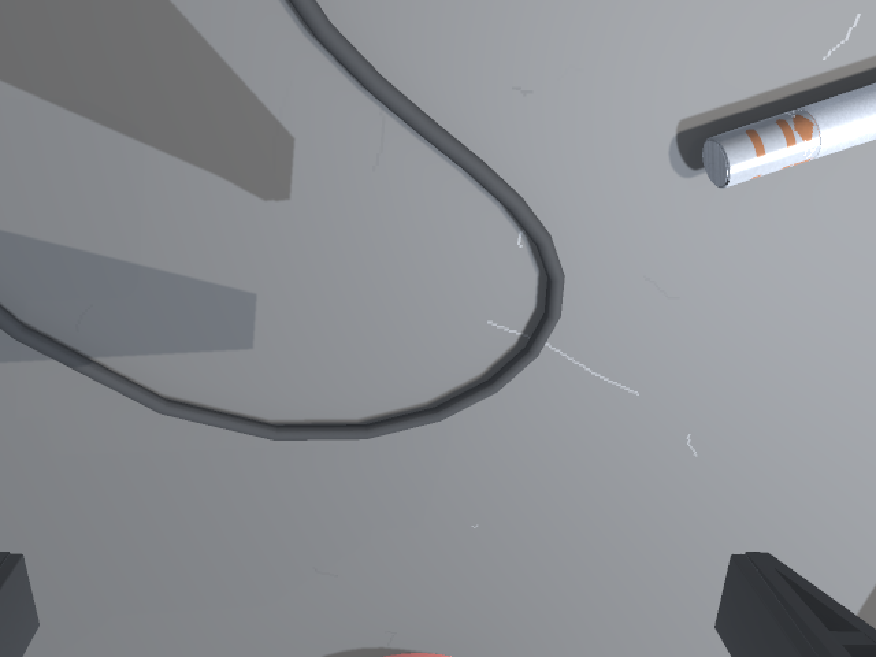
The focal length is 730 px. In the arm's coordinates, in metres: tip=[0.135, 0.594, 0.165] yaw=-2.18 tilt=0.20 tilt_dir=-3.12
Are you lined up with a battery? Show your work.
Battery: at (820, 129)
Going straight down, the gripper lands at: (330, 307)
Offset right in the picture ≈ 0.094 m
Offset up in the picture ≈ 0.038 m
Picture right, in the arm's axes = (cos(yaw), sin(yaw)) = (cos(-2.18), sin(-2.18)) = (-0.572, -0.820)
Picture up, in the arm's axes = (-sin(yaw), cos(yaw)) = (0.820, -0.572)
Move = offset right · picture right + offset up · picture up = 0.094 · (-0.572, -0.820) + 0.038 · (0.820, -0.572) = (-0.023, -0.099) m
Goal = tip + move = (0.135, 0.594) + (-0.023, -0.099) = (0.112, 0.495) m
Distance to move = √((-0.023)² + (-0.099)²) = 0.102 m
Lined up (within 0.02 m)? 0.102 ≥ 0.02, so no
